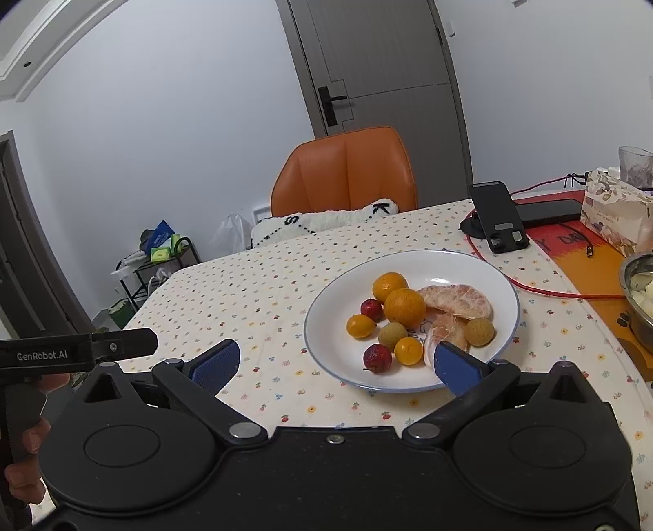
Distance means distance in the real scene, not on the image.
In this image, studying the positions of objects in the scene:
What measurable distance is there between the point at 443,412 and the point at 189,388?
0.211 feet

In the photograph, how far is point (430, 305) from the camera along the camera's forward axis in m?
0.299

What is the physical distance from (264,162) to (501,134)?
130.7 cm

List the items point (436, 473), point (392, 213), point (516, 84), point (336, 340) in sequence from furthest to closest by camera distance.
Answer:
1. point (516, 84)
2. point (392, 213)
3. point (336, 340)
4. point (436, 473)

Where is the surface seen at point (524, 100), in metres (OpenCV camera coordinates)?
(0.735, -0.661, 0.883)

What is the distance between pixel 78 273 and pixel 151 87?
1.792m

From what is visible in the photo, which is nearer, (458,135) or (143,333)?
(143,333)

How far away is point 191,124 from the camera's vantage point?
156.9 cm

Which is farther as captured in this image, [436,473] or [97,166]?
[97,166]

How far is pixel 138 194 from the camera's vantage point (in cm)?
176.6

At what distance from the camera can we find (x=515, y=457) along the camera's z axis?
1.67 inches

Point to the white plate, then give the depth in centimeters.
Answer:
[482,265], 30.1 centimeters

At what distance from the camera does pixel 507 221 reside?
386mm

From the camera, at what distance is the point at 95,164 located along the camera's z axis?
64.33 inches

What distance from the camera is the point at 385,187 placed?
802 mm

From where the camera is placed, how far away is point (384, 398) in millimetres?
239

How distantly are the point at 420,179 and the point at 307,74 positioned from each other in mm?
903

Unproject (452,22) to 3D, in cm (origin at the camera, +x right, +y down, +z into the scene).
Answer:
(62.1, -131.0, 112.5)
